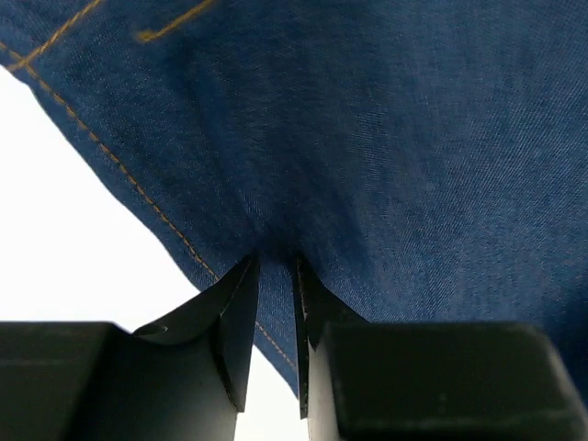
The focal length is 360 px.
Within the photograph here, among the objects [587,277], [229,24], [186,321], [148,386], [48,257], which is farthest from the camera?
[48,257]

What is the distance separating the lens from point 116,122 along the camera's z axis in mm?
127

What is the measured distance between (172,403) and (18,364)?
0.110ft

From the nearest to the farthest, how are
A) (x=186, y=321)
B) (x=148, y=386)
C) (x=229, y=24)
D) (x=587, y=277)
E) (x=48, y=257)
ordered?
(x=148, y=386)
(x=186, y=321)
(x=229, y=24)
(x=587, y=277)
(x=48, y=257)

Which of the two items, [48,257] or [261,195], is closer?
[261,195]

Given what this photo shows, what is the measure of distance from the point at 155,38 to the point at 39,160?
6.8 cm

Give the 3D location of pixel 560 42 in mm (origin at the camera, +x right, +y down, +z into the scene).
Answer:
(67, -45, 88)

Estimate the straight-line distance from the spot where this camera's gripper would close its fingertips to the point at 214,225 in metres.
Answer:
0.03

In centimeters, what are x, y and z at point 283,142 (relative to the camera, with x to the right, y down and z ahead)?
(-0.1, -2.8, 12.4)

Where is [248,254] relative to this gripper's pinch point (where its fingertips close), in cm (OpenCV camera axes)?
(-1.1, -0.4, 0.4)

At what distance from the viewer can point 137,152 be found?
0.13 metres

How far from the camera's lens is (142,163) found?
0.441 feet

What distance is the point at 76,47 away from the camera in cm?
11.5

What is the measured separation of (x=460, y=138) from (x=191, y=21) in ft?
0.29

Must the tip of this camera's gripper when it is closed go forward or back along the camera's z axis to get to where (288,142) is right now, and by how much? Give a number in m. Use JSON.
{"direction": "back", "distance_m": 0.026}

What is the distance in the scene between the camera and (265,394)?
238 mm

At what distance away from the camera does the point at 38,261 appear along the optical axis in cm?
17.7

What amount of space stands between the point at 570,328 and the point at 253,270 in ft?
0.44

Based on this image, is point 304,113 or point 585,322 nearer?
point 304,113

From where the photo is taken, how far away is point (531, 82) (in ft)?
0.32

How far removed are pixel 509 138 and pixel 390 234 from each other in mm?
51

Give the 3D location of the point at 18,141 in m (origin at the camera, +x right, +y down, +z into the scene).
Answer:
(-0.100, -0.031, 0.133)

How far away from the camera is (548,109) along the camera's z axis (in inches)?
3.91

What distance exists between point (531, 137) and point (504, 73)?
2.2 centimetres

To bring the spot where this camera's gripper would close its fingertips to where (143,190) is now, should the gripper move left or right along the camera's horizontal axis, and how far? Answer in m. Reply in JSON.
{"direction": "left", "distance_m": 0.051}

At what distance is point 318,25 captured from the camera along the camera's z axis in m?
0.10

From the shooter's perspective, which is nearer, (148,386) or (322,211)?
(148,386)
